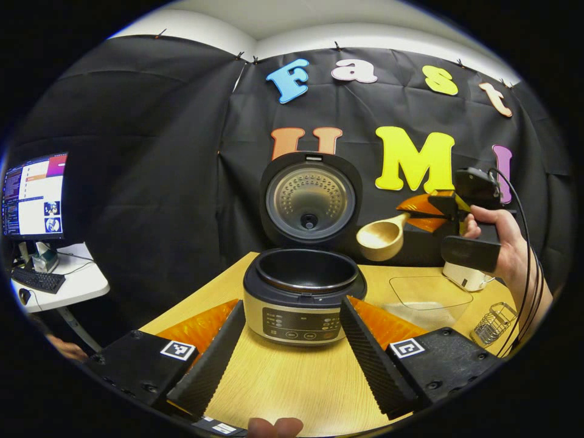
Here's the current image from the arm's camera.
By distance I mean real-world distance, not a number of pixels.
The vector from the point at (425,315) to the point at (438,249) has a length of 40 cm.
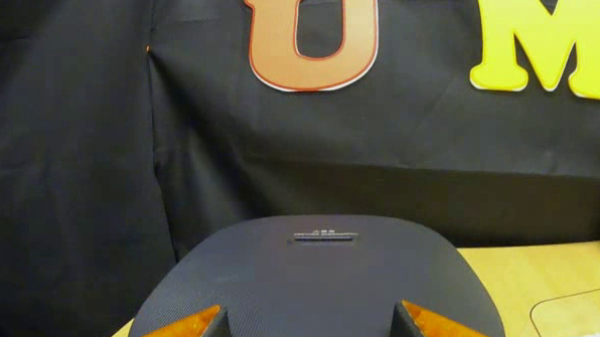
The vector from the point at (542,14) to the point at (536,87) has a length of 16 cm.
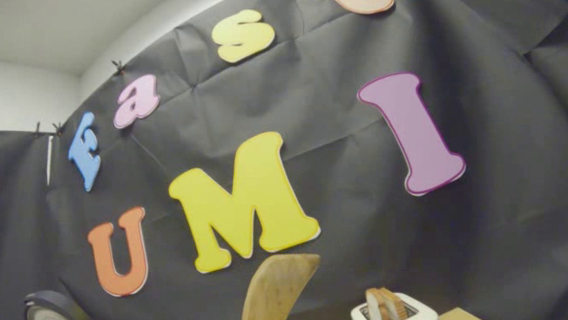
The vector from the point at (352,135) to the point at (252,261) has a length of 38 cm.
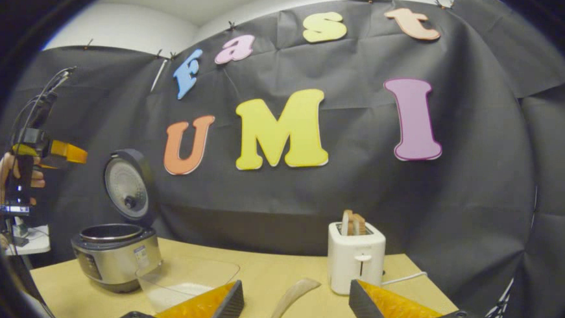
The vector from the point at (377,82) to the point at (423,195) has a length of 42 cm.
